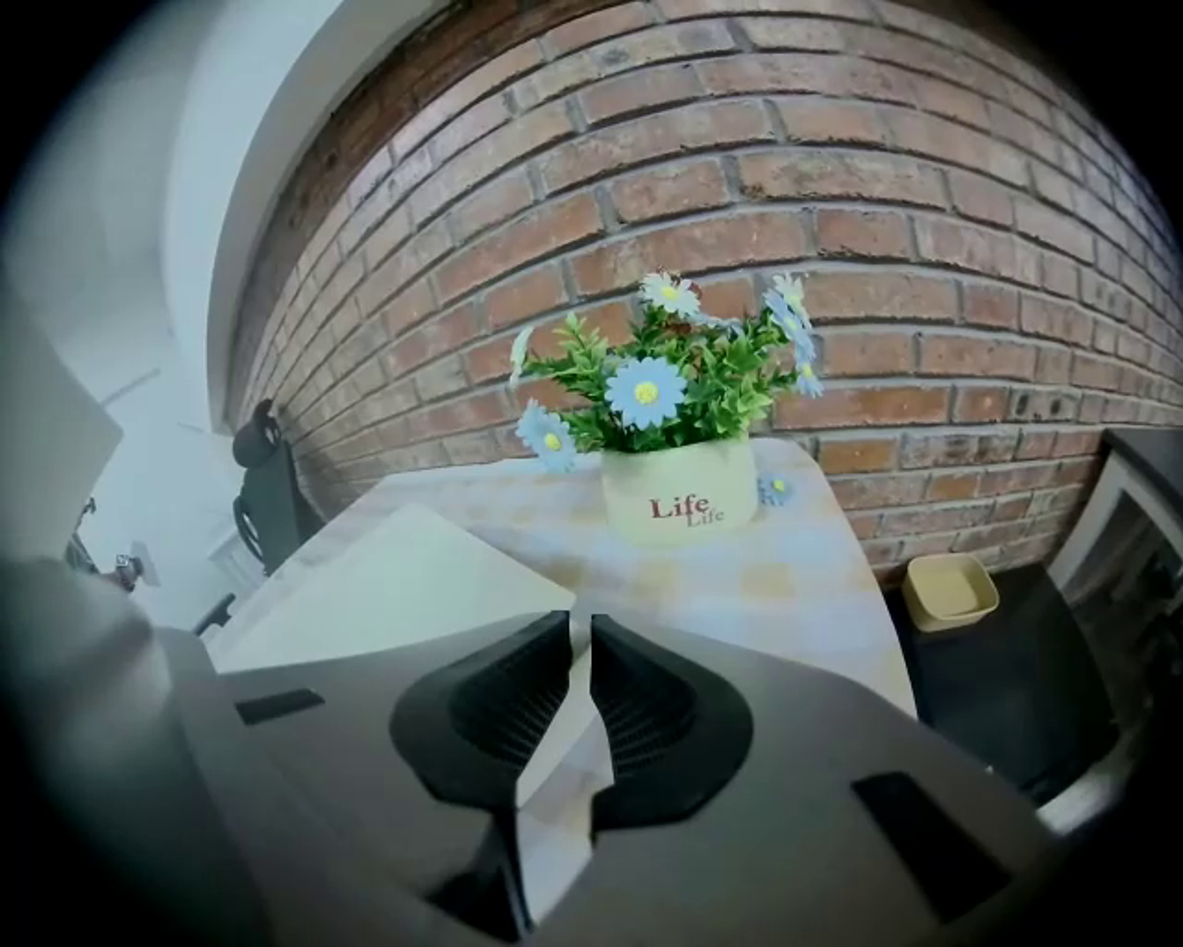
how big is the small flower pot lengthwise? 4.4 inches.
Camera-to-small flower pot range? 6.9 inches.
